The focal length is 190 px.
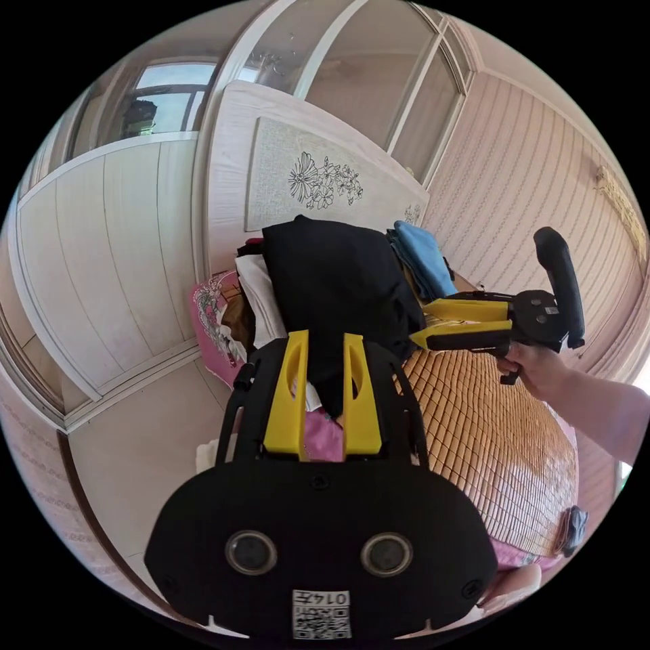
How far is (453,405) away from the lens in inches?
14.68
